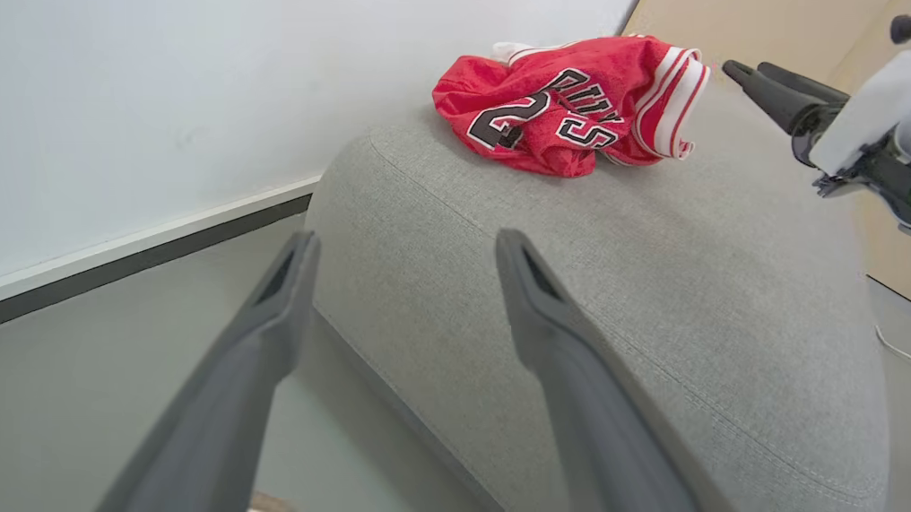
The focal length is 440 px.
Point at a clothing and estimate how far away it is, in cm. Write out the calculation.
Location: (576, 104)
Opposite edges: (441, 116), (695, 101)
Size in the image = √((695 − 441)² + (116 − 101)²) = 254 px
Real size ≈ 21.7 cm
Depth = focal length × real size ÷ size in the image = 440 × 21.7 ÷ 254 = 37.6 cm
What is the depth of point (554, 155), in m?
0.390
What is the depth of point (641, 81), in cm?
39.2
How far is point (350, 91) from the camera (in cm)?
73.0
